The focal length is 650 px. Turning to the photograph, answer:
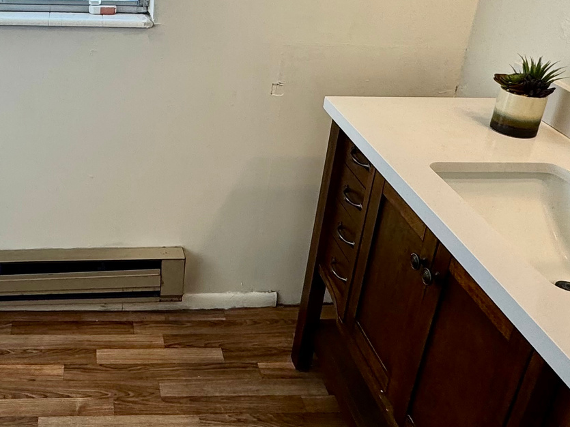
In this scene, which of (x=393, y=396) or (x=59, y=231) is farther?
(x=59, y=231)

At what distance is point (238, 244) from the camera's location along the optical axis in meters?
2.39

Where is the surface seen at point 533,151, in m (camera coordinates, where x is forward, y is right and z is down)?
(1.73, 0.56, -0.16)

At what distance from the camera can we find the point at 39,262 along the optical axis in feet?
7.07

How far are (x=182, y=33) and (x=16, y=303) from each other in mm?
1122

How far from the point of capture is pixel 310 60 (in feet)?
6.91

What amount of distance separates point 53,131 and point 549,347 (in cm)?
149

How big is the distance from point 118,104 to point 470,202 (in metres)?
1.04

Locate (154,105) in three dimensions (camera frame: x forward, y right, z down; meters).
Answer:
(2.03, -0.42, -0.35)

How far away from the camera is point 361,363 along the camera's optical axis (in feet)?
6.00

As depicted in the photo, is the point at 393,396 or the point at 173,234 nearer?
the point at 393,396

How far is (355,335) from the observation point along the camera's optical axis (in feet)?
6.15

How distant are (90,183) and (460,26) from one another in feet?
4.24

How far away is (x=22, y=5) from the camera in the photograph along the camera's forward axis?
1.86 meters

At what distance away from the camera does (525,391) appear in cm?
119

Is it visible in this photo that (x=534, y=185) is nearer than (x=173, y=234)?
Yes

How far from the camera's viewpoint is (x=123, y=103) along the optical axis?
2.00 m

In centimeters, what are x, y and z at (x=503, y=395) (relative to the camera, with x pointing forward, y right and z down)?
(124, 33, 29)

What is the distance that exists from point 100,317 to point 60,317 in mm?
144

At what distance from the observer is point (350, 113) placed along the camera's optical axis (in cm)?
176

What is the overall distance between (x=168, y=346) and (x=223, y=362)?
191mm
